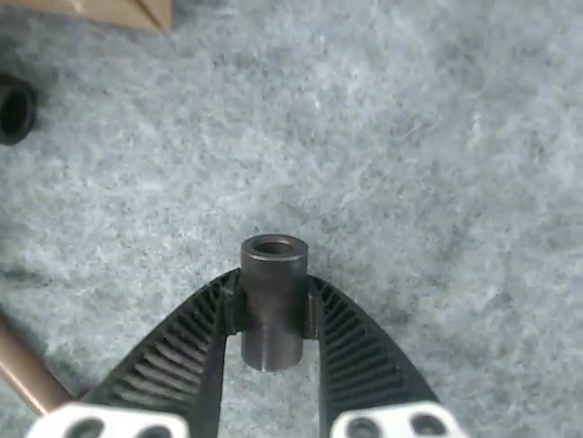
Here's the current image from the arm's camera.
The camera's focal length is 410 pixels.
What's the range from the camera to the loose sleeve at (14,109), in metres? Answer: 0.114 m
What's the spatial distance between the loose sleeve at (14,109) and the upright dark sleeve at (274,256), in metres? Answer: 0.083 m
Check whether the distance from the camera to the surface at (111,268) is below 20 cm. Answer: yes
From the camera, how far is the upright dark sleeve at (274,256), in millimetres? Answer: 110 mm
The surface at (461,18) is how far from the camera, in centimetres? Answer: 11.9 cm
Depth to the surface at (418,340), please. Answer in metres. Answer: 0.136 m
